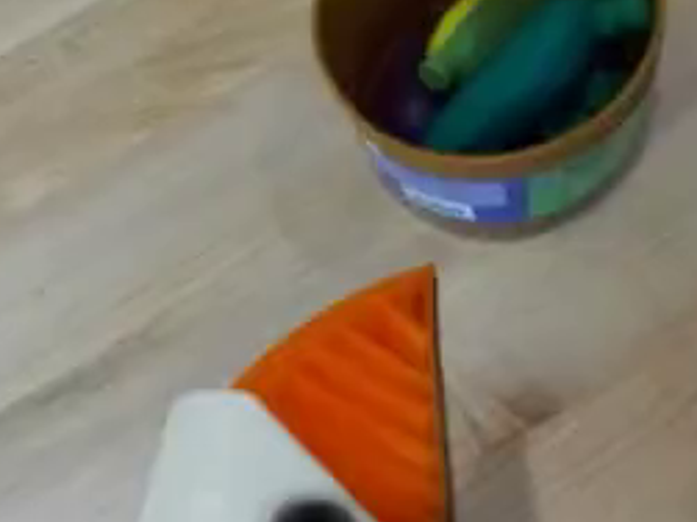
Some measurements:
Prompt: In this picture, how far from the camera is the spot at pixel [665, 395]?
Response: It's roughly 0.391 m from the lens.

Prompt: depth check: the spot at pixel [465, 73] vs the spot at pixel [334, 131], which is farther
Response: It would be the spot at pixel [334, 131].

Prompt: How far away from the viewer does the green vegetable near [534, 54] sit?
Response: It's about 0.380 m away.

